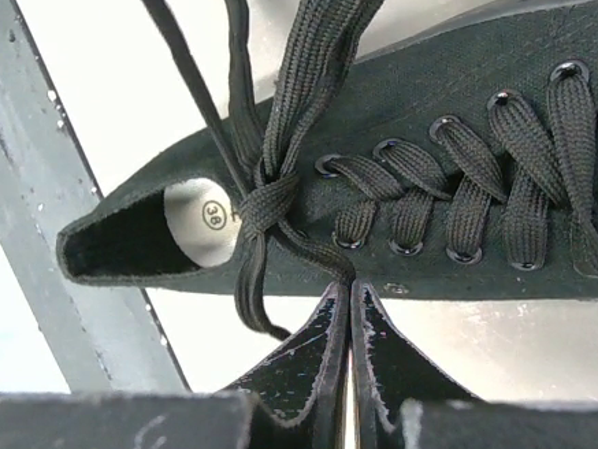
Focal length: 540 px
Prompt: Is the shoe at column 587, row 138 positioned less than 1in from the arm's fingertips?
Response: no

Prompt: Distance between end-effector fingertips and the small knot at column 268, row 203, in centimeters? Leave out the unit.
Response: 3.4

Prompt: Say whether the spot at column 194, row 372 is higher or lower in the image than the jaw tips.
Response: lower

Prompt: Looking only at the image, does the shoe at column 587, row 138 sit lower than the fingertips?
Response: no

